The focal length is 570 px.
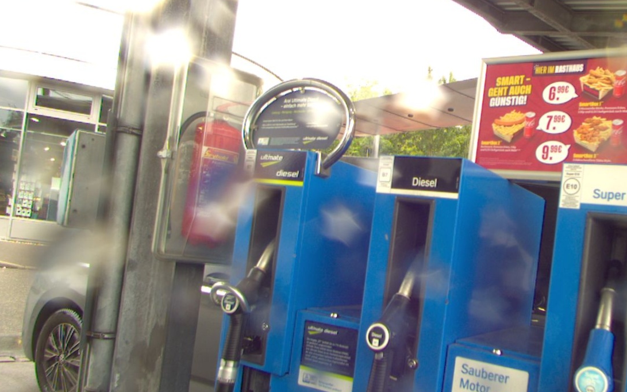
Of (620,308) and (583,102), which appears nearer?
(583,102)

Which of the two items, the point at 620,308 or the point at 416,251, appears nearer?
the point at 416,251

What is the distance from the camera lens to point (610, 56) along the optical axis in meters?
1.35

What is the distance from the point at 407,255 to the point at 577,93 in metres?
0.77

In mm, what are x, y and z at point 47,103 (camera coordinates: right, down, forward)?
(-7351, -2460, 17070)

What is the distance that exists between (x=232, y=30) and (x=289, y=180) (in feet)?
2.84

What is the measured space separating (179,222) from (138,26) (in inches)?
29.0

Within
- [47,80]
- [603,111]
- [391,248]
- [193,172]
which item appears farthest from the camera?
[47,80]

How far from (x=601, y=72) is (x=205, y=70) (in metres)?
1.28

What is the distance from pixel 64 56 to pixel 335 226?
45.9ft

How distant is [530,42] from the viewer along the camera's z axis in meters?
1.42

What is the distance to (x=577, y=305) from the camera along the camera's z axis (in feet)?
7.07

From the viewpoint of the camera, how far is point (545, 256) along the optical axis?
5.45 ft

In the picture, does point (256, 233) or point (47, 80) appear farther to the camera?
point (47, 80)

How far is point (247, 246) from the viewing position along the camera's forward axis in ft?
6.56

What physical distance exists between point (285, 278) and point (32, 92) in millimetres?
13036

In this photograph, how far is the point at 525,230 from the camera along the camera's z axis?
146cm

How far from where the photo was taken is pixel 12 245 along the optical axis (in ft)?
42.1

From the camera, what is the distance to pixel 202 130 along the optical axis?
1.81 metres

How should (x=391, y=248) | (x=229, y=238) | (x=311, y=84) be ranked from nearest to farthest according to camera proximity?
1. (x=311, y=84)
2. (x=391, y=248)
3. (x=229, y=238)

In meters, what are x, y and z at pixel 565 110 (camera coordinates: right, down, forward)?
(0.57, -0.19, 1.24)

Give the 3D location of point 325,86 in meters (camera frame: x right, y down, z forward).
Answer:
(0.03, -0.27, 1.46)

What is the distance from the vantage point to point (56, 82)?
14228mm
